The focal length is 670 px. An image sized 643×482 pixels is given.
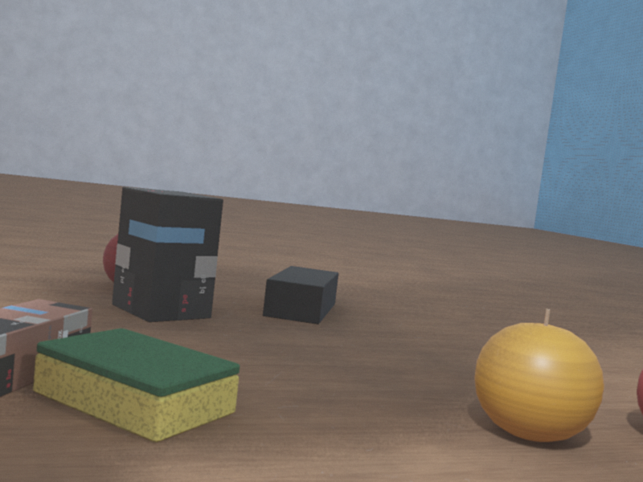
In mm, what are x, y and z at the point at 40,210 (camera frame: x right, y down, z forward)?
(-632, -70, 1503)

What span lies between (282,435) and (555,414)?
15.5 cm

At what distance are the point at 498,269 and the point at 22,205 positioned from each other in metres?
1.095

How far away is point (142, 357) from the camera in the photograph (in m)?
0.383

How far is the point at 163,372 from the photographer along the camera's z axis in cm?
36.0

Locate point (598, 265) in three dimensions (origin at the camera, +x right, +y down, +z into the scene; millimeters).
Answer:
(741, 66, 1788)

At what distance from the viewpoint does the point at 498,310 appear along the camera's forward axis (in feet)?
2.867

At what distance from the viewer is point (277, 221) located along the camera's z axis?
2027 mm

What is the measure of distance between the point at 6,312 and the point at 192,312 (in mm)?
214

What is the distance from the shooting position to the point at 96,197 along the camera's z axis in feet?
7.047

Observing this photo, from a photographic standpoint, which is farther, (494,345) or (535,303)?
(535,303)

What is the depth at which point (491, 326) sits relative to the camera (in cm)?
75.8

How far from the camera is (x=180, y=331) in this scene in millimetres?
573

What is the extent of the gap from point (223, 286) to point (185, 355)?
1.374 feet

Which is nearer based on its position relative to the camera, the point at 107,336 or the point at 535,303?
the point at 107,336

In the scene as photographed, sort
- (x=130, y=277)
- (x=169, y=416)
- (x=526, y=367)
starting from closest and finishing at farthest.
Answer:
1. (x=169, y=416)
2. (x=526, y=367)
3. (x=130, y=277)

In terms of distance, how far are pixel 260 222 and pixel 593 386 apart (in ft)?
5.059

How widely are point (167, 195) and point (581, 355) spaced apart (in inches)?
14.24

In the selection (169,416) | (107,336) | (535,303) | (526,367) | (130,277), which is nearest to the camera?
(169,416)

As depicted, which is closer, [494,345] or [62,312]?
[494,345]

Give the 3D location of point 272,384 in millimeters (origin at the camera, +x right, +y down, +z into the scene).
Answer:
(-33, 98, 458)

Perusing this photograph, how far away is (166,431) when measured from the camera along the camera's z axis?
1.129 feet

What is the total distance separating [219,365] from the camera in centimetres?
38.3
